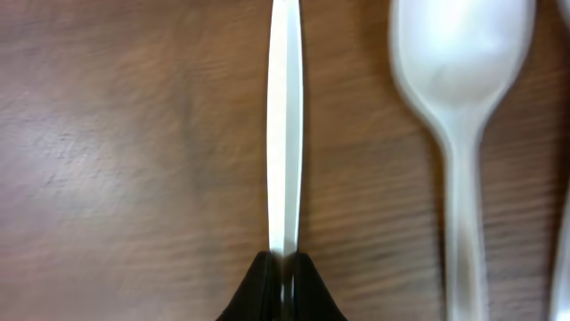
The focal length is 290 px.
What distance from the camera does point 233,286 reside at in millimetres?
100

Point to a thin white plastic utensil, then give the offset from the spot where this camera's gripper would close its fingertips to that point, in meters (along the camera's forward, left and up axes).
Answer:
[285,125], offset (0.000, -0.001, 0.046)

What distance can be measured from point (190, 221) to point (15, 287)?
0.068 meters

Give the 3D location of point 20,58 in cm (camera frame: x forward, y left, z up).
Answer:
(9.7, 8.9, 3.4)

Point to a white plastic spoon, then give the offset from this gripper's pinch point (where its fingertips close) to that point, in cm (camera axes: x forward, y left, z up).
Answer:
(459, 80), offset (-1.1, -5.2, 5.8)

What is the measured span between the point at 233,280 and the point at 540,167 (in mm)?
108

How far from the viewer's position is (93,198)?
99 mm

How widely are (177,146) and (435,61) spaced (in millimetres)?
84

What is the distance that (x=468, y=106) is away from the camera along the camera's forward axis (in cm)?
8.5

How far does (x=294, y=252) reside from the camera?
0.097m

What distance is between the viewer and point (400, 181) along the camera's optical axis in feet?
0.312

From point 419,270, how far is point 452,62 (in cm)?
6.7

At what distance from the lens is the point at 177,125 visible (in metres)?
0.096

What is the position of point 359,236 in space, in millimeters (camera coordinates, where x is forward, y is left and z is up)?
(97, -26, -26)

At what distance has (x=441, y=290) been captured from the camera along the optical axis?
0.318 ft

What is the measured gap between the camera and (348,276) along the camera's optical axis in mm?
98
